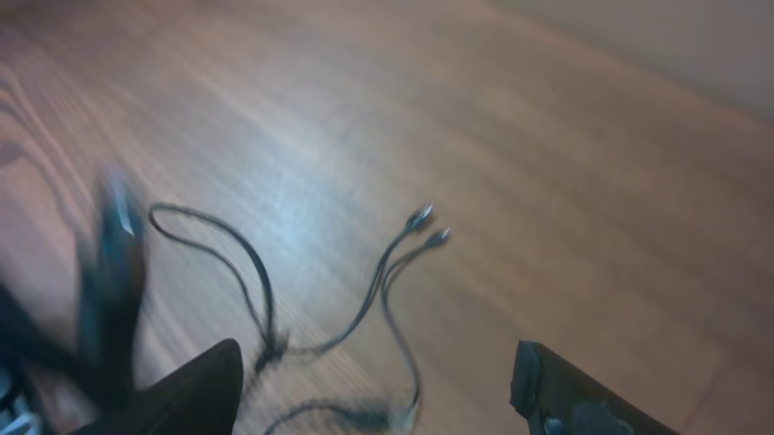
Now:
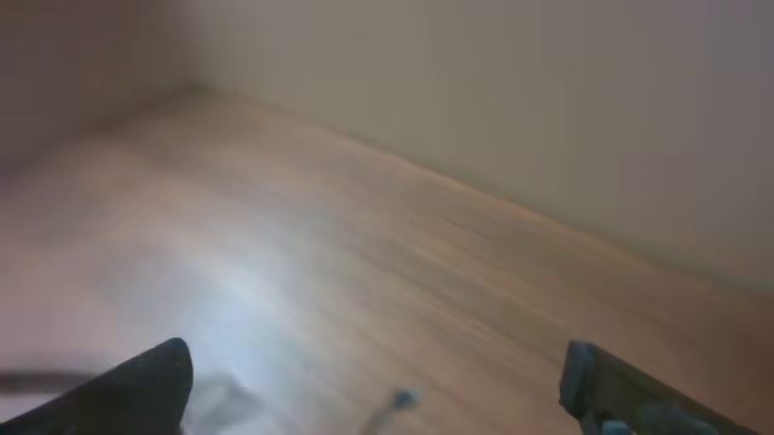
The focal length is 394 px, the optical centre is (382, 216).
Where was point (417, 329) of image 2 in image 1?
[474, 187]
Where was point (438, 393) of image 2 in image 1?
[493, 252]
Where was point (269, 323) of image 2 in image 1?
[314, 173]
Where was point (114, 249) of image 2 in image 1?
[153, 95]
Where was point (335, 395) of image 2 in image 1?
[383, 247]
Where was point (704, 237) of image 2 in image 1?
out of view
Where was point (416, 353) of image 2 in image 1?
[472, 211]
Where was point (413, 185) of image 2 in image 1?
[478, 29]
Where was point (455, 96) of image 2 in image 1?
out of view
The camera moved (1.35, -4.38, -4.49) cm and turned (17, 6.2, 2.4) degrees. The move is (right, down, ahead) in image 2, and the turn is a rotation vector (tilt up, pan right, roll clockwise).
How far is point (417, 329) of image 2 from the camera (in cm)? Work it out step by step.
In image 1: (474, 187)
Lens distortion: small
Corrected for the turn = (474, 187) rotated by (-17, -6.2, -2.4) degrees = (432, 302)
Disparity in y = 302 - 329 = -27 px
Pixels from centre = 302 - 216 = 86 px
Depth = (focal length * move down - pixels from centre * move ahead) / disparity = (394 * (-4.38) - 86 * (-4.49)) / (-27) = (-1725.72 - (-386.14)) / (-27) = -1339.58 / (-27) = 49.6 cm
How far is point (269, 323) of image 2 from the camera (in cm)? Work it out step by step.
In image 1: (314, 173)
Lens distortion: small
Corrected for the turn = (314, 173) rotated by (-17, -6.2, -2.4) degrees = (268, 295)
Disparity in y = 295 - 323 = -28 px
Pixels from centre = 295 - 216 = 79 px
Depth = (focal length * move down - pixels from centre * move ahead) / disparity = (394 * (-4.38) - 79 * (-4.49)) / (-28) = (-1725.72 - (-354.71)) / (-28) = -1371.01 / (-28) = 49.0 cm
